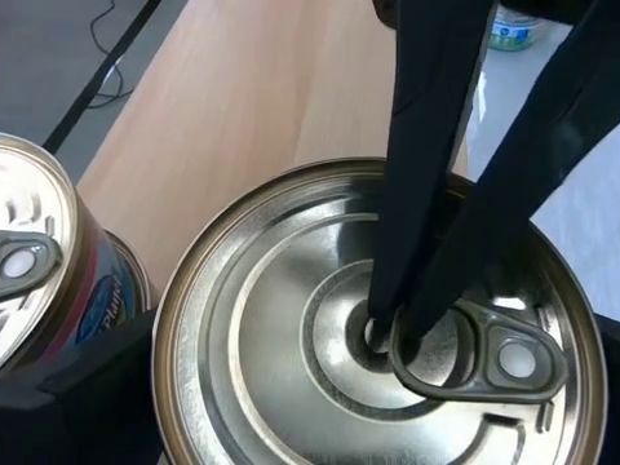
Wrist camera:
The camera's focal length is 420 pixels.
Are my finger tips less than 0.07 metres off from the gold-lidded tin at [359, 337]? Yes
